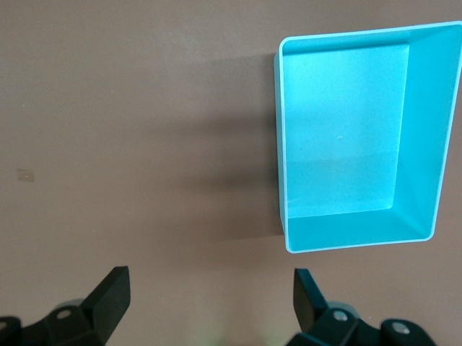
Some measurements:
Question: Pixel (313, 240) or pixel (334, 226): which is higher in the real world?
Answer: pixel (313, 240)

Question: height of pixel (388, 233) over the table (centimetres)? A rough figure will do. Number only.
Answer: 8

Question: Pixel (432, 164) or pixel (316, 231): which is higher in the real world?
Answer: pixel (432, 164)

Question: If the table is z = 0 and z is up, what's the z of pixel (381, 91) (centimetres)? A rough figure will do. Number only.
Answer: 0

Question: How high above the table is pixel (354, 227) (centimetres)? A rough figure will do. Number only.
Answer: 5

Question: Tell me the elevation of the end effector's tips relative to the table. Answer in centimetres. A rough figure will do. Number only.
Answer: 35

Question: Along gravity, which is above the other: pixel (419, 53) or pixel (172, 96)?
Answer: pixel (419, 53)

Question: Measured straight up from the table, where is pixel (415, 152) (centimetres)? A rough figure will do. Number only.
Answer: 4

